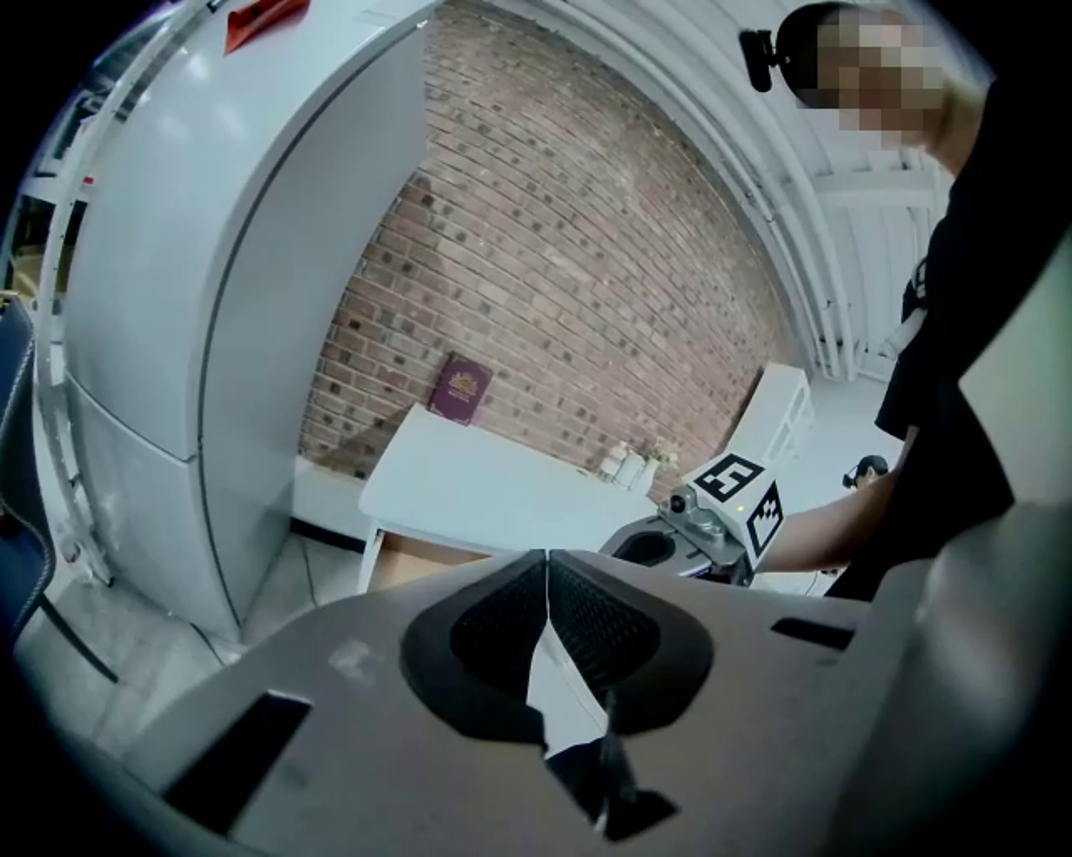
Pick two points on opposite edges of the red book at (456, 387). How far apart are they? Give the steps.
True span ≈ 16.5 cm
Edge pixels: (438, 379), (482, 399)
Apparent span = √((482 - 438)² + (399 - 379)²) = 48 px
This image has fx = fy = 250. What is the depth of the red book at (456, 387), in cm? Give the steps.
Distance from the camera = focal length · true span / apparent span = 250 · 16.5 / 48 = 85.9 cm
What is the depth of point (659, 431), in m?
1.28
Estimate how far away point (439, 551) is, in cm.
53.1
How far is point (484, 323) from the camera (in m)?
0.83
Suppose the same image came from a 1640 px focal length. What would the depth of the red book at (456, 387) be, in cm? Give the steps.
Distance from the camera = focal length · true span / apparent span = 1640 · 16.5 / 48 = 563.8 cm
